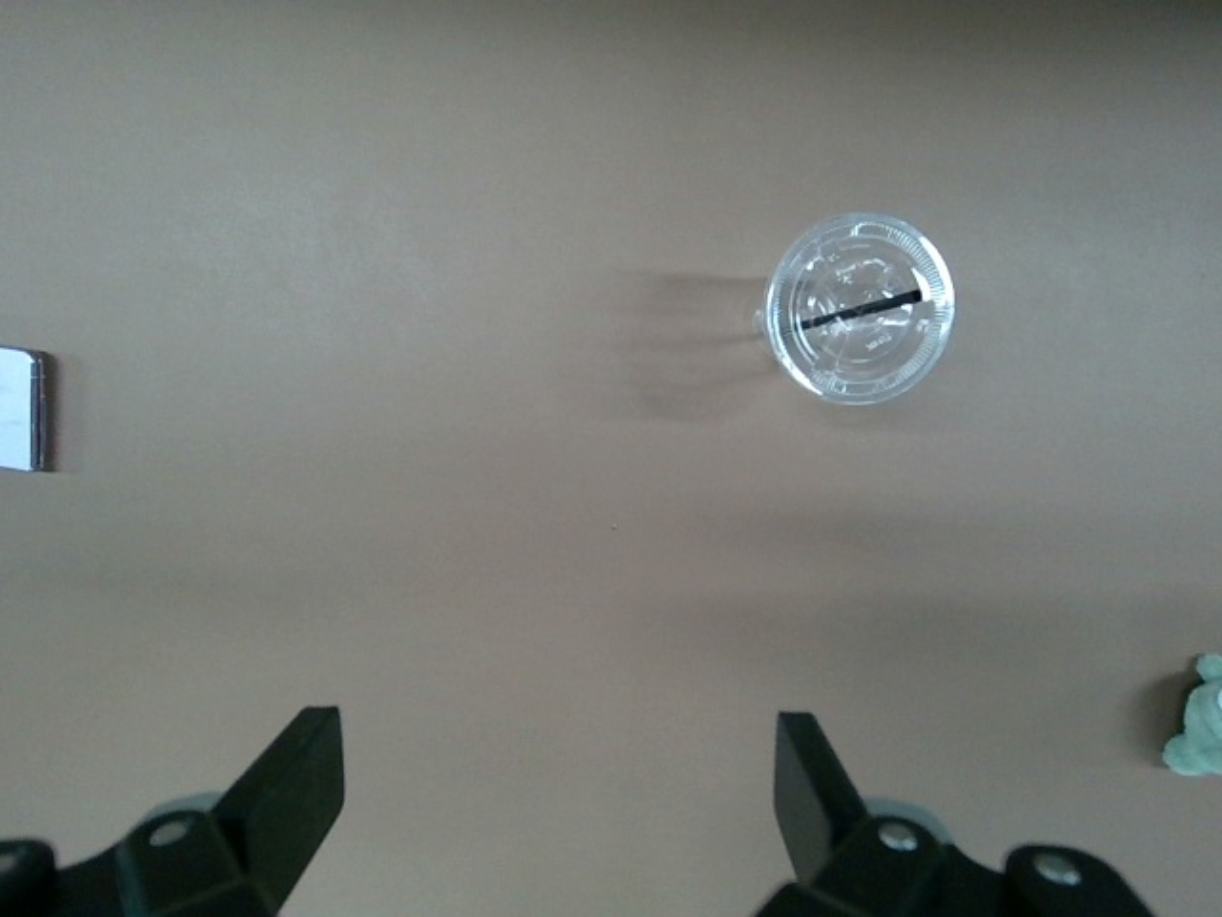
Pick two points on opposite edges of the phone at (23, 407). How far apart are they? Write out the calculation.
Physical span ≈ 8.5 cm
Edges: (23, 350), (23, 470)
Span in pixels = 470 - 350 = 120 px
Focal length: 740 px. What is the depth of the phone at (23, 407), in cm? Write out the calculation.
Depth = focal length · physical span / span in pixels = 740 · 8.5 / 120 = 52.4 cm
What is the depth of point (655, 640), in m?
0.557
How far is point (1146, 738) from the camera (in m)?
0.571
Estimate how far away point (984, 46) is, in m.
0.500
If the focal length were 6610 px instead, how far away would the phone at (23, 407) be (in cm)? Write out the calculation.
Depth = focal length · physical span / span in pixels = 6610 · 8.5 / 120 = 468.2 cm
